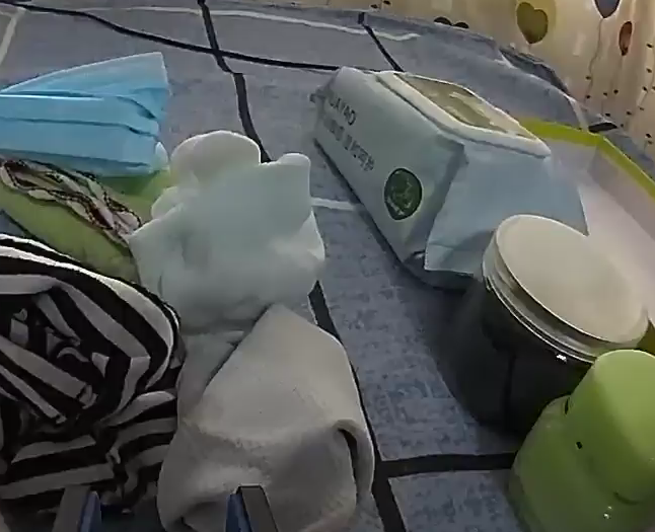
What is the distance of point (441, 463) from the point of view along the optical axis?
21.2 centimetres

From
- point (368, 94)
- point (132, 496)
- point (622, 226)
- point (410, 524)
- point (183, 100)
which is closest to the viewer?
point (132, 496)

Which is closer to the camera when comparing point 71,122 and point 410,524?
point 410,524

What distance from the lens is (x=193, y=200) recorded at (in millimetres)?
191

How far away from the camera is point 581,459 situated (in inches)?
6.99

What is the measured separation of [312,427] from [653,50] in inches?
35.46

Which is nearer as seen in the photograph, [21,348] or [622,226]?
[21,348]

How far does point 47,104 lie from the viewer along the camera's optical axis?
223mm

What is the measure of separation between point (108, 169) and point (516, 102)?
1.432ft

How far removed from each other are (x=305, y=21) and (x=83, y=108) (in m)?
0.409

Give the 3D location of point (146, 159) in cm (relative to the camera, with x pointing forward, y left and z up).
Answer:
(22.5, 6.6, 4.1)

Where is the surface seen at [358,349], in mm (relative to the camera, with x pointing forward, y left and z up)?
(246, -13, -32)

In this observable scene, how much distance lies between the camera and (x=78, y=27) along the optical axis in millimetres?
466

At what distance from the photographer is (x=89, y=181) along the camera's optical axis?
23.0cm

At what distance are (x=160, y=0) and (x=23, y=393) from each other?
499 millimetres

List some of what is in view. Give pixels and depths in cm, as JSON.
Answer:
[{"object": "pale blue cloth", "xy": [233, 236], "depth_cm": 19.2}, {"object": "black-and-white striped cloth", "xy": [51, 368], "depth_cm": 14.0}, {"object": "grey rolled cloth", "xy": [264, 439], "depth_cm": 14.4}]

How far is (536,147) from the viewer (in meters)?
0.292

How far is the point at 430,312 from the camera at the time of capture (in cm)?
27.6
